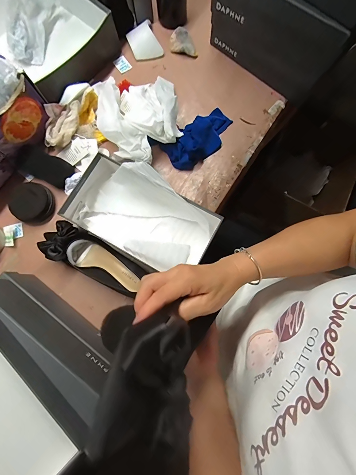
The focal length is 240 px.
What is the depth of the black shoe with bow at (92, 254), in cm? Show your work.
Edge pixels: (44, 232), (137, 285)
Physical size ≈ 22.7 cm
Size in the image = √((137 - 44)² + (285 - 232)²) = 107 px
Depth = focal length × physical size / size in the image = 240 × 22.7 / 107 = 50.9 cm
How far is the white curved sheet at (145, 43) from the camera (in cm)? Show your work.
Edge pixels: (142, 22), (159, 58)
Physical size ≈ 10.2 cm
Size in the image = √((159 - 142)² + (58 - 22)²) = 40 px
Depth = focal length × physical size / size in the image = 240 × 10.2 / 40 = 61.2 cm
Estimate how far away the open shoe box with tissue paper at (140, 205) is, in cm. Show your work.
Edge pixels: (81, 177), (204, 255)
Physical size ≈ 30.9 cm
Size in the image = √((204 - 81)² + (255 - 177)²) = 146 px
Depth = focal length × physical size / size in the image = 240 × 30.9 / 146 = 50.8 cm
